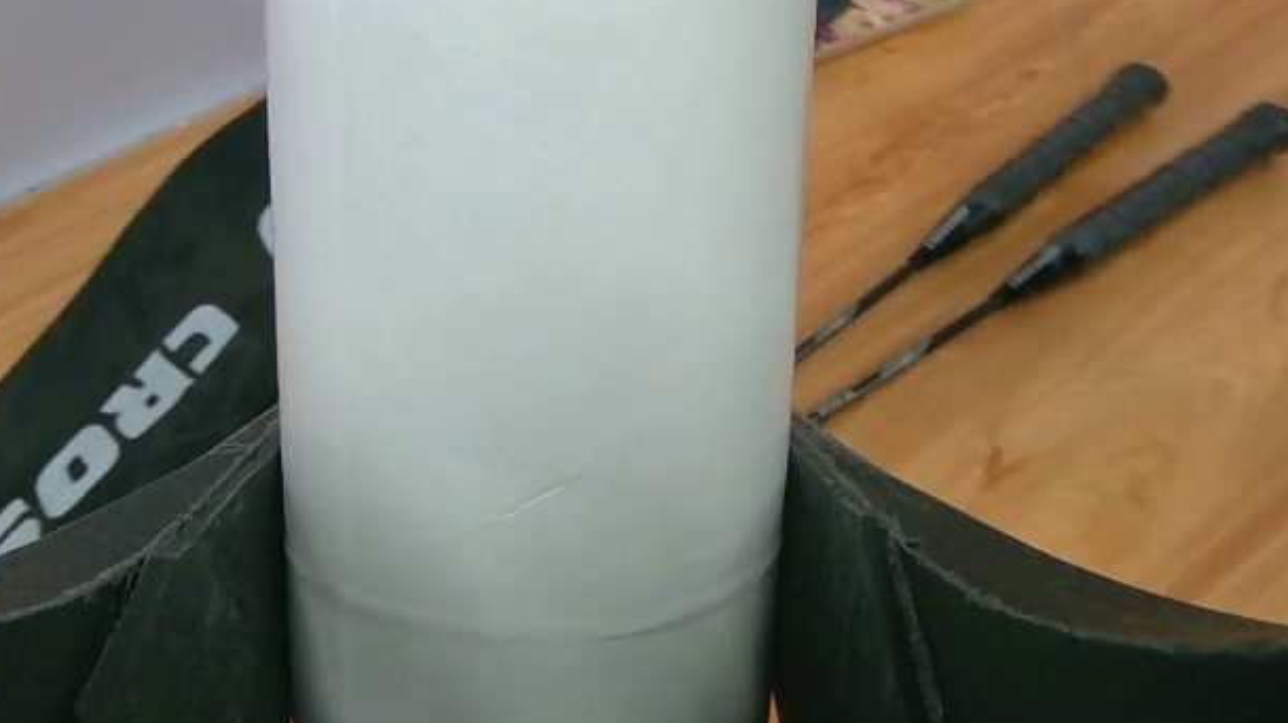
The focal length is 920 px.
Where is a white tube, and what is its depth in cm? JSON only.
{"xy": [540, 17], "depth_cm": 8.1}
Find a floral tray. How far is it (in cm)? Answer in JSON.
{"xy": [882, 13], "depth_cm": 60.7}
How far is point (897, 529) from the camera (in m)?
0.091
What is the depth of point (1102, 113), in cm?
49.3
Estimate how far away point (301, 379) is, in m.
0.097
